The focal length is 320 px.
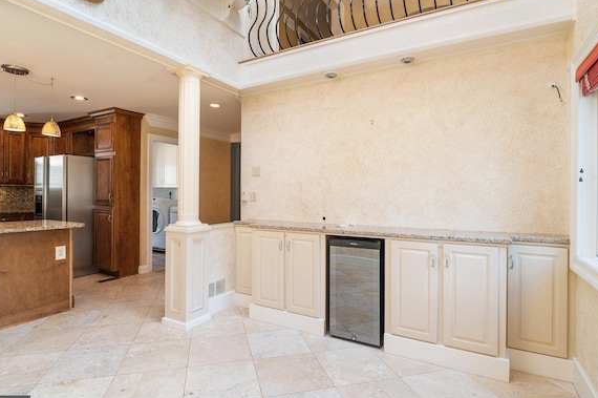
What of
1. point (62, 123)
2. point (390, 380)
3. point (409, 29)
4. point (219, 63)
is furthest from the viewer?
point (62, 123)

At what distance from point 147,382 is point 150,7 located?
2.84m

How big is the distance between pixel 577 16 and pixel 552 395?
248cm

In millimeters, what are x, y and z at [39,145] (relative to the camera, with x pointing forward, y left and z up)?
(5529, 4598, 950)

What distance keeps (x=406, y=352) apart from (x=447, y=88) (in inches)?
86.8

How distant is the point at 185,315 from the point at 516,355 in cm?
270

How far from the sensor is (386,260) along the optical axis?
2.56 metres

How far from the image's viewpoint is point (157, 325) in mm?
3027

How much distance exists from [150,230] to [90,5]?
11.7 ft

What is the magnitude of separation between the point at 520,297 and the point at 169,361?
261 cm

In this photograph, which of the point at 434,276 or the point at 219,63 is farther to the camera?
the point at 219,63

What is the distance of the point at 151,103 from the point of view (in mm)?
4302

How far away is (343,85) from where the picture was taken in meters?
3.24

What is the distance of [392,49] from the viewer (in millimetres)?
2782

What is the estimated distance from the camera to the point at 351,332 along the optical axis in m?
2.72

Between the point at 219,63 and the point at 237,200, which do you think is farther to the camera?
the point at 237,200

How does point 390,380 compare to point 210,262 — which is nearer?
point 390,380

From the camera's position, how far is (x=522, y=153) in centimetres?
250

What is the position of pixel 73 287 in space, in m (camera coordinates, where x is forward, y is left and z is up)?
(4.25, 3.04, -1.19)

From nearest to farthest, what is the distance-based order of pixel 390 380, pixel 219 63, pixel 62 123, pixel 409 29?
pixel 390 380 < pixel 409 29 < pixel 219 63 < pixel 62 123

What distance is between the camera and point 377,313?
8.56ft

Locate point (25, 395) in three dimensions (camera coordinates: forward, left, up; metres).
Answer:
(1.94, 1.68, -1.21)

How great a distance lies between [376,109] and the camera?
3.08 m
